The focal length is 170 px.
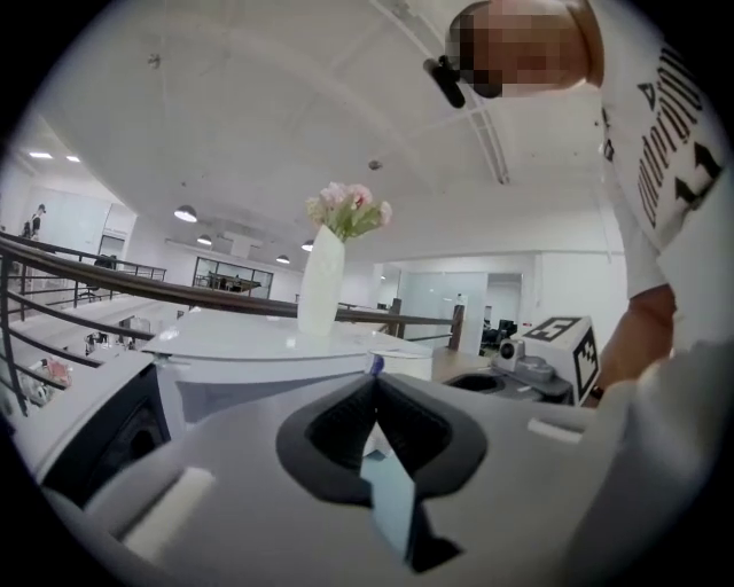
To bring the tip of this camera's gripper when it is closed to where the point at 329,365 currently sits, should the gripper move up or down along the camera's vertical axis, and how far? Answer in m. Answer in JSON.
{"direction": "down", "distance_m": 0.046}

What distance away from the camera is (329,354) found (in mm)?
219

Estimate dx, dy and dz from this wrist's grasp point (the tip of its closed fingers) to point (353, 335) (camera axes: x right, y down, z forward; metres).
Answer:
(-0.043, 0.042, 0.259)

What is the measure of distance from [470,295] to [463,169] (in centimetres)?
312.5

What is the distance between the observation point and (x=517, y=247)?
2.135m

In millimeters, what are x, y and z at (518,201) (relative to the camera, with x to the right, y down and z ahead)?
(2421, -1474, 2096)

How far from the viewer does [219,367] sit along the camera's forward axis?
134 mm

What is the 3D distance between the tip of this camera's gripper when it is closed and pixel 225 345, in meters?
0.179

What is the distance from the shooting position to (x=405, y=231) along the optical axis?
3.688 m

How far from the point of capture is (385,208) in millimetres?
298

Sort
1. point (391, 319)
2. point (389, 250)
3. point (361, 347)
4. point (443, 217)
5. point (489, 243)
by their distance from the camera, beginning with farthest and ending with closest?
point (389, 250)
point (443, 217)
point (489, 243)
point (391, 319)
point (361, 347)

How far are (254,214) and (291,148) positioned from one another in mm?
3252

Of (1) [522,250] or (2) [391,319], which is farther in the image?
(1) [522,250]

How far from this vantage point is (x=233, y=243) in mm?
4876

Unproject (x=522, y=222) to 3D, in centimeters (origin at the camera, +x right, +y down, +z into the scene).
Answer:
(238.4, -107.7, 207.6)

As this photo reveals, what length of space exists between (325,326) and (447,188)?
12.622ft

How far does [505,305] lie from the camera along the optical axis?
14.165 ft

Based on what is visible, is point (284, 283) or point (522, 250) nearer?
point (522, 250)

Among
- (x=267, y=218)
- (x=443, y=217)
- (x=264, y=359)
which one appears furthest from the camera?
(x=267, y=218)

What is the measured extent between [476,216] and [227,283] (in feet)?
24.968

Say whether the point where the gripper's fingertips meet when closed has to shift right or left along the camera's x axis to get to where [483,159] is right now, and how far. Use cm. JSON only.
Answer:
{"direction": "right", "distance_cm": 183.1}

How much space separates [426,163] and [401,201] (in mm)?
1289

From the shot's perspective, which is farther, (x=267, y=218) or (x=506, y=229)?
(x=267, y=218)

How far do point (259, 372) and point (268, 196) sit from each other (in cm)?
538.5

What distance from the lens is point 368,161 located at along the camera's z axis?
2715 mm

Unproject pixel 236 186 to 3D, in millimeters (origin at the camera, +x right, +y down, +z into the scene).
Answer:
(-3436, -2735, 3407)

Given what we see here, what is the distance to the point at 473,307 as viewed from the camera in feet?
13.914
